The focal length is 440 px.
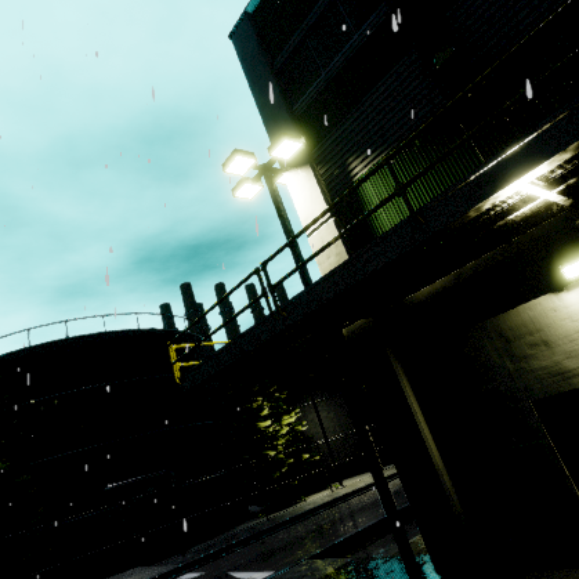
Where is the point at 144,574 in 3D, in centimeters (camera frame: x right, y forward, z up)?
(-617, 1841, -1178)

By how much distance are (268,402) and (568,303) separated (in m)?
28.5

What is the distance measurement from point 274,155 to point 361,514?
15123 millimetres

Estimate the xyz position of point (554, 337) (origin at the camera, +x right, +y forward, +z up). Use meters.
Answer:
(4.16, 7.54, -0.73)

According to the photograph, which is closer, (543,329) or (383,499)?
(543,329)

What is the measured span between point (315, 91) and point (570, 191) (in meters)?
6.61

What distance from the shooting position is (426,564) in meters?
9.53

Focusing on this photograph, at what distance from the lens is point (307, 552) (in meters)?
15.1

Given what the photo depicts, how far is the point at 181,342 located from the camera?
95.3ft

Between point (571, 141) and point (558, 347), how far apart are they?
3.97 metres

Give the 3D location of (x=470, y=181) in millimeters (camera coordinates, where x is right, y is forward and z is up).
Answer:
(2084, 5381, 1291)

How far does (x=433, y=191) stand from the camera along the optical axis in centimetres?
898

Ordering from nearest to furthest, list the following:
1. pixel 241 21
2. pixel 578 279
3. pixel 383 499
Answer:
1. pixel 578 279
2. pixel 383 499
3. pixel 241 21

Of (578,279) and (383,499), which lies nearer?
(578,279)

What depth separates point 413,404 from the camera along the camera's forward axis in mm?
9190

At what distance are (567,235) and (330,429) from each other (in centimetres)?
3094

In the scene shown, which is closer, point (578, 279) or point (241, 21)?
point (578, 279)

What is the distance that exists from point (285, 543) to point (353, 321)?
11844 mm

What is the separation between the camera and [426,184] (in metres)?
9.08

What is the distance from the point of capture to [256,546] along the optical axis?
61.6 feet

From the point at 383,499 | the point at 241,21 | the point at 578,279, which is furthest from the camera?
the point at 241,21

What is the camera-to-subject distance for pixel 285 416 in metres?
34.0

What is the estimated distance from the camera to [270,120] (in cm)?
1220
